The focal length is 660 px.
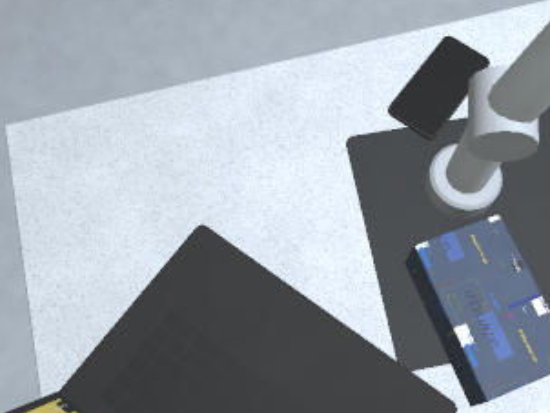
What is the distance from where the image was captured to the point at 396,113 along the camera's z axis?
0.790 metres

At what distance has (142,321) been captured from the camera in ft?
2.321

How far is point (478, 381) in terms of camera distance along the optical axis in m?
0.621

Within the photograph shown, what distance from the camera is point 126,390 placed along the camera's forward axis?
2.240 ft

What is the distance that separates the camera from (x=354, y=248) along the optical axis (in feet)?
2.431

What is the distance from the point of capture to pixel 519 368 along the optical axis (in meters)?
0.623

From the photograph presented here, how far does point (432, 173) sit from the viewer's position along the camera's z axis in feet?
2.404
